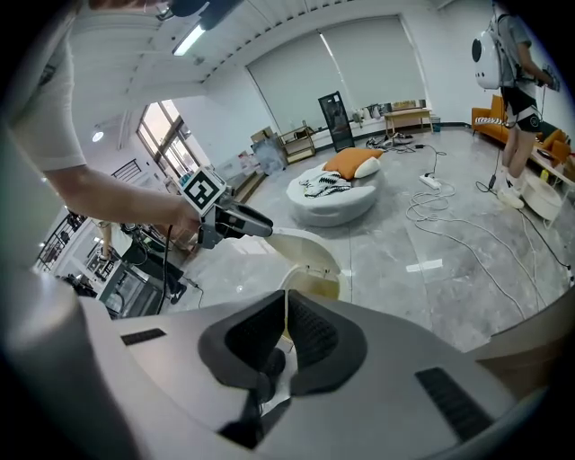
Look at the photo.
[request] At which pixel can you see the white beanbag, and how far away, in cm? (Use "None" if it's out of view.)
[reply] (337, 197), 90.2 cm
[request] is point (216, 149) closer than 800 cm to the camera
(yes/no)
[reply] yes
